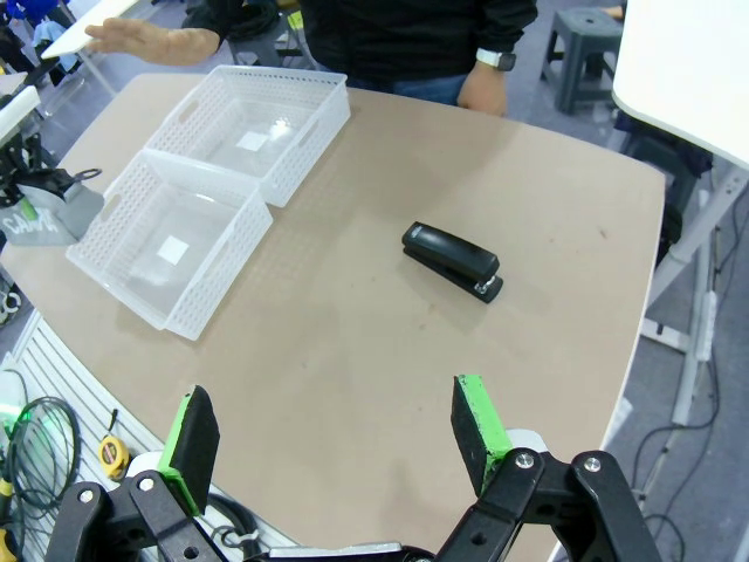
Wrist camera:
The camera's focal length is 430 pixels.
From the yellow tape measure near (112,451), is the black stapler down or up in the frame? up
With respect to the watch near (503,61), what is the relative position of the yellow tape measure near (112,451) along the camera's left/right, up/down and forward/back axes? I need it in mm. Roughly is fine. 628 to the left; 612 down; 15 forward
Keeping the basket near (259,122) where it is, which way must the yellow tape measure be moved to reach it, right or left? right
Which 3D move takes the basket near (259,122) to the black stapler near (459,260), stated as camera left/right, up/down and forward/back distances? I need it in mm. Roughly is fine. 278 to the right; 250 down; 234 back
